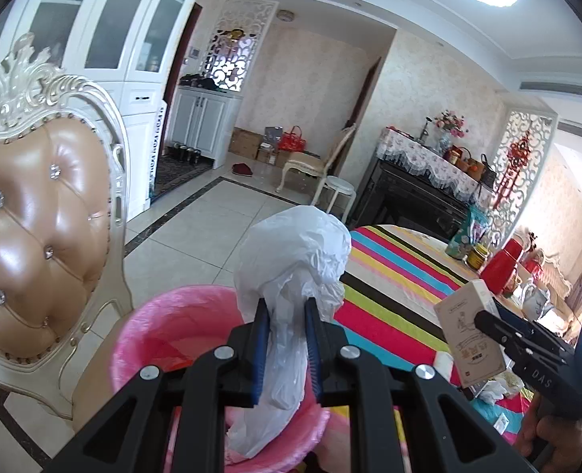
(1) Okay, the spot at (412, 185) versus the spot at (317, 191): which one's closer to the camera?
Solution: the spot at (412, 185)
(2) how far the spot at (266, 133) from the spot at (412, 185)
Solution: 2.56 m
(3) What's the depth to the spot at (266, 133)?
Solution: 3.85 m
(4) How far off is the spot at (336, 165) from whoever took this picture?
Solution: 3.17 m
(5) the depth at the spot at (221, 222)?
Solution: 1.99 m
(6) Depth to the spot at (250, 412), please.
Solution: 0.10 m
